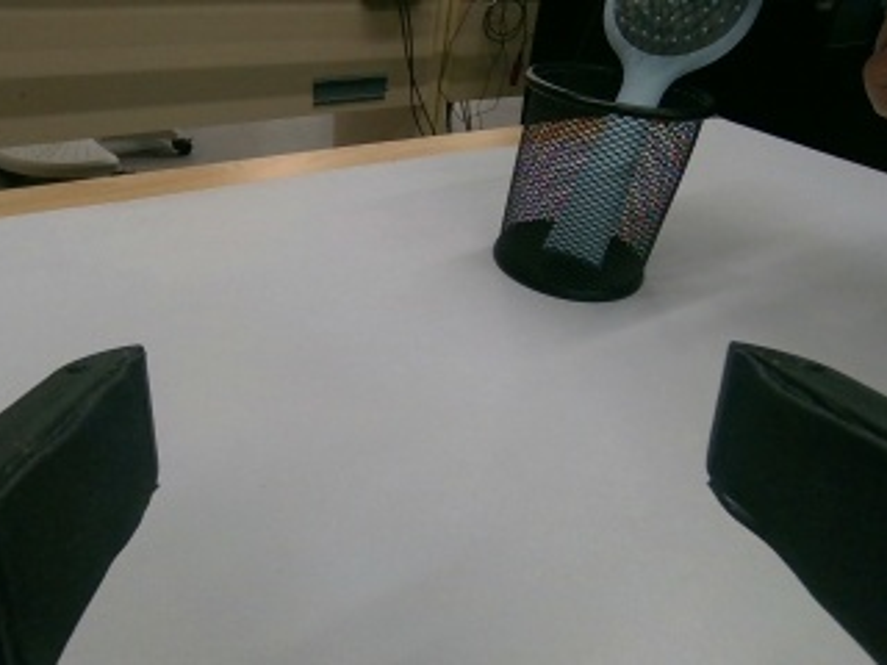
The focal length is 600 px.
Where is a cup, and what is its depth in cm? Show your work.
Location: (605, 151)
Edge pixels: (573, 297), (617, 103)
Apparent size = √((617 − 573)² + (297 − 103)²) = 199 px
True size ≈ 9.5 cm
Depth = focal length × true size / apparent size = 600 × 9.5 / 199 = 28.6 cm
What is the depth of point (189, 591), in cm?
16.8
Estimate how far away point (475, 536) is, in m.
0.189
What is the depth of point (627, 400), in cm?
24.7
